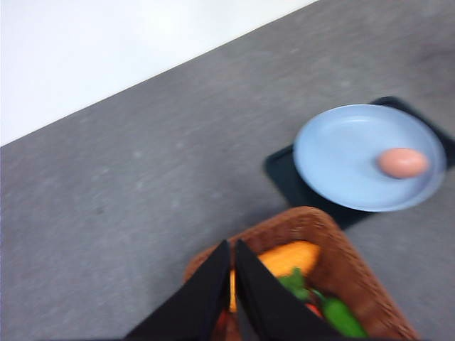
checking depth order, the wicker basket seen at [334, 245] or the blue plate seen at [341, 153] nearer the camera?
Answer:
The wicker basket.
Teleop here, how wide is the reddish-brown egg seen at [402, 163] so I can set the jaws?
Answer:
The reddish-brown egg seen at [402, 163]: about 0.044 m.
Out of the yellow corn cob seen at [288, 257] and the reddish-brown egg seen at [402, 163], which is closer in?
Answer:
The yellow corn cob is in front.
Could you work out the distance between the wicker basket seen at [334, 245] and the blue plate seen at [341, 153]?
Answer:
The distance is about 0.192 m.
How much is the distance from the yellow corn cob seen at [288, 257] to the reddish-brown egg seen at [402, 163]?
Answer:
I'd say 0.222 m.
